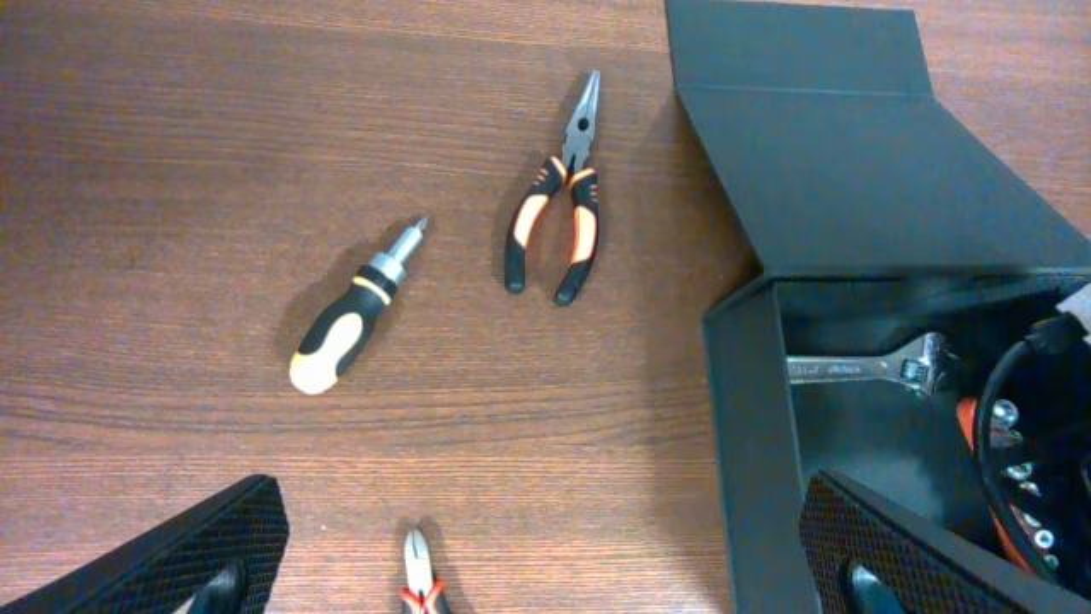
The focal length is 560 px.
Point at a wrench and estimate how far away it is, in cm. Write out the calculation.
Position in the image: (911, 367)
Opposite edges: (819, 383), (945, 361)
Size in pixels = sqrt((945 - 819)**2 + (383 - 361)**2) = 128 px
Physical size ~ 8.2 cm
Depth = focal length * physical size / size in pixels = 560 * 8.2 / 128 = 35.9 cm
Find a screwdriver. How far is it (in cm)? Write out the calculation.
Position in the image: (334, 340)
Opposite edges: (299, 390), (419, 222)
Size in pixels = sqrt((419 - 299)**2 + (390 - 222)**2) = 206 px
Physical size ~ 11.5 cm
Depth = focal length * physical size / size in pixels = 560 * 11.5 / 206 = 31.3 cm
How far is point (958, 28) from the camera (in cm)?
43.5
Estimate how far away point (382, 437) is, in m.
0.310
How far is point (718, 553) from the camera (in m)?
0.315
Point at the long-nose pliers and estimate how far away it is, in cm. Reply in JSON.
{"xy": [563, 171], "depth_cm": 34.6}
